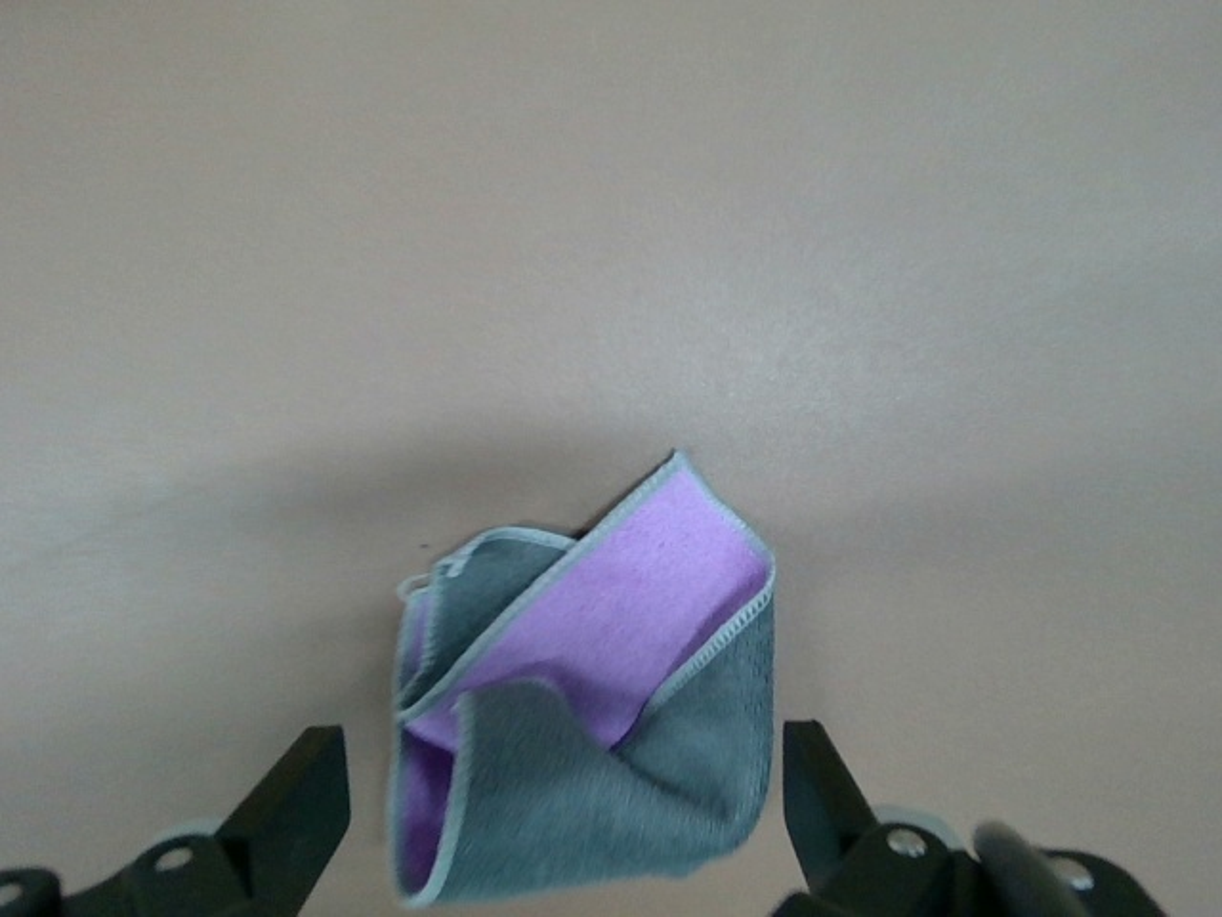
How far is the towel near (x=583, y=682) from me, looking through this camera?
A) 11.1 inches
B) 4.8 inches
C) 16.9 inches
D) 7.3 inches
A)
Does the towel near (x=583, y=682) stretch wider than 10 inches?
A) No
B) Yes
A)
